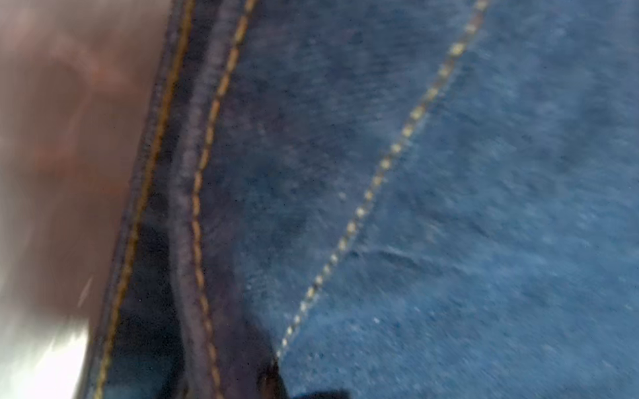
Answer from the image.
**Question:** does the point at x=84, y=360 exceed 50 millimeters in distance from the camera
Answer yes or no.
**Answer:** yes

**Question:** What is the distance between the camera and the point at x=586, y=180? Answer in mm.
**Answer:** 116 millimeters

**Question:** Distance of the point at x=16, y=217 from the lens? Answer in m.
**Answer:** 0.079 meters

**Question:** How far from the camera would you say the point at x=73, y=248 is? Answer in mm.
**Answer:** 87 millimeters

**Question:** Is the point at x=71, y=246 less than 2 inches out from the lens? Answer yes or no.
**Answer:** no

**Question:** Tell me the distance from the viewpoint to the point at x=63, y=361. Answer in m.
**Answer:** 0.095 meters

